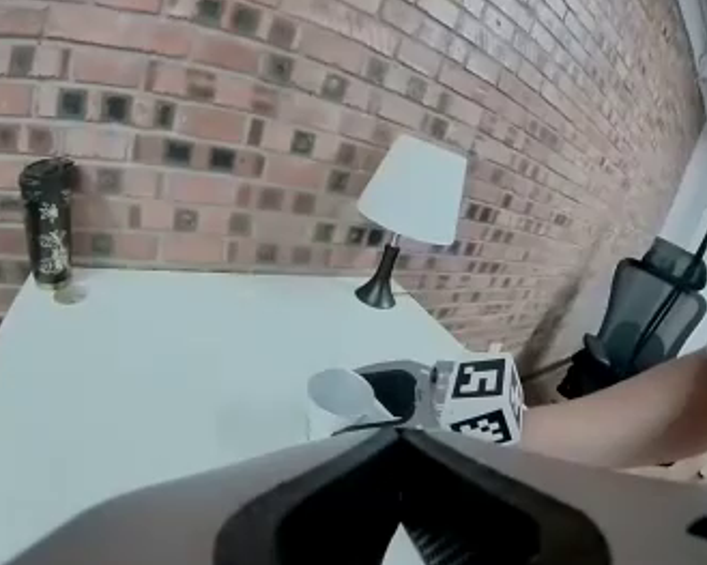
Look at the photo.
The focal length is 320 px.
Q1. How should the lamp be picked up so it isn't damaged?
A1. By its dark base, not the shade

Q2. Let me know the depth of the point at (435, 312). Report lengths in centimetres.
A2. 107 centimeters

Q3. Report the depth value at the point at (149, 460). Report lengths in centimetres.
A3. 29 centimeters

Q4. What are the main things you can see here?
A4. Lamp, white table, dark patterned container, white cup, gripper, arm, chair, brick wall

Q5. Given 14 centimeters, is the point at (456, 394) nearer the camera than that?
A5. no

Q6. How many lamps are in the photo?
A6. There is one lamp.

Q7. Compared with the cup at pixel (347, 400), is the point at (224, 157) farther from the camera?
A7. yes

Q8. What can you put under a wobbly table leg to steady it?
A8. A folded piece of cardboard

